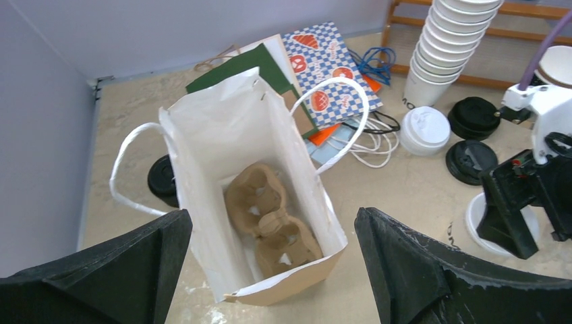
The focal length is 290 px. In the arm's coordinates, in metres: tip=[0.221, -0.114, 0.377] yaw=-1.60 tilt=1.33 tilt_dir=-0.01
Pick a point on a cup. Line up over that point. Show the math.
Cup: at (459, 27)
Where the gripper would land: (296, 289)
Offset right in the image ≈ 0.245 m
Offset up in the image ≈ 0.326 m
Image right, in the arm's axes = (cos(yaw), sin(yaw)) = (cos(-1.60), sin(-1.60)) = (-0.029, -1.000)
Image up, in the arm's axes = (-sin(yaw), cos(yaw)) = (1.000, -0.029)
Move = offset right × image right + offset up × image up = 0.245 × (-0.029, -1.000) + 0.326 × (1.000, -0.029) = (0.319, -0.254) m
New position = tip + move = (0.221, -0.114) + (0.319, -0.254) = (0.540, -0.368) m
Length of the move = √(0.319² + (-0.254)²) = 0.408 m
Lined up to begin with (within 0.02 m)? 0.408 ≥ 0.02, so no
